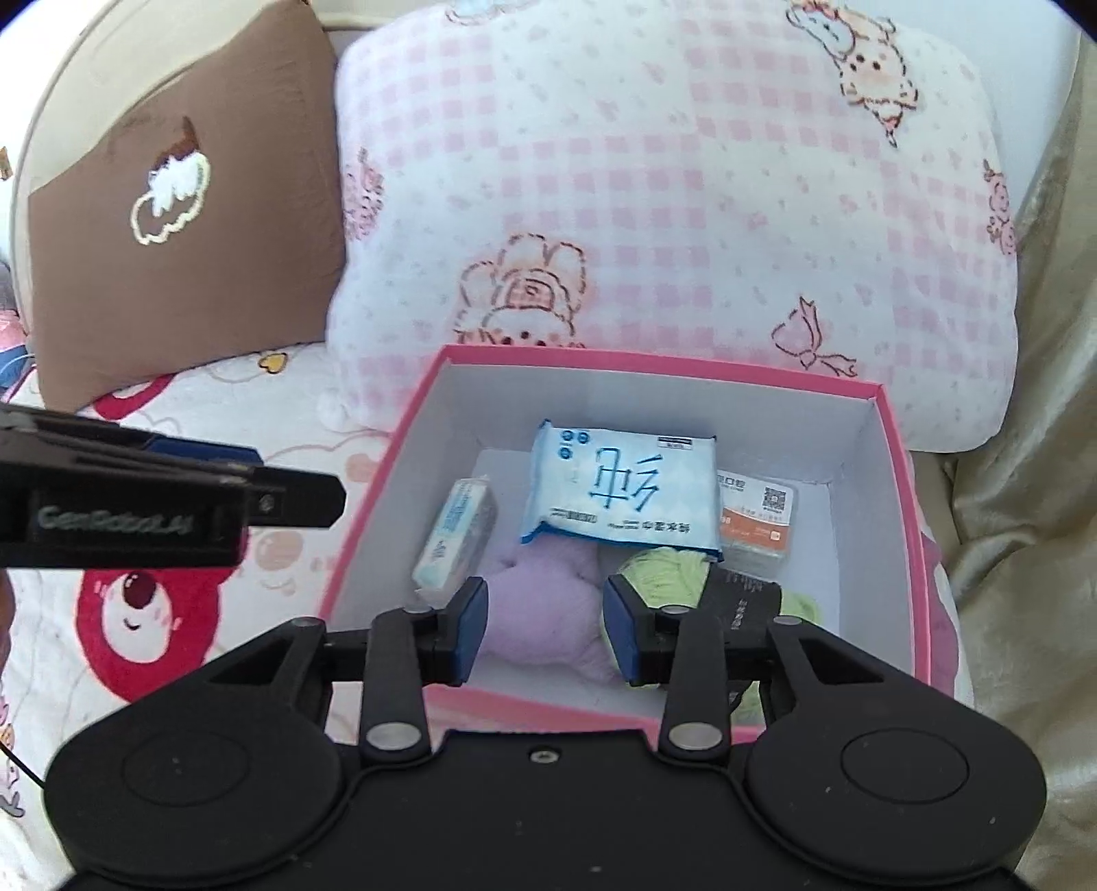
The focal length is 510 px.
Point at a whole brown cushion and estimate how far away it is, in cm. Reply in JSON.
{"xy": [186, 233], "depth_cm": 37.6}
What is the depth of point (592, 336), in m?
0.348
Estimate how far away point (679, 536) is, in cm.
28.4
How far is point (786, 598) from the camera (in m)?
0.235
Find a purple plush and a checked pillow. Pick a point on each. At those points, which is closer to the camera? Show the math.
Purple plush: at (542, 609), depth: about 28.1 cm
Checked pillow: at (651, 205), depth: about 31.5 cm
Compare the depths: 28.1 < 31.5
Answer: purple plush
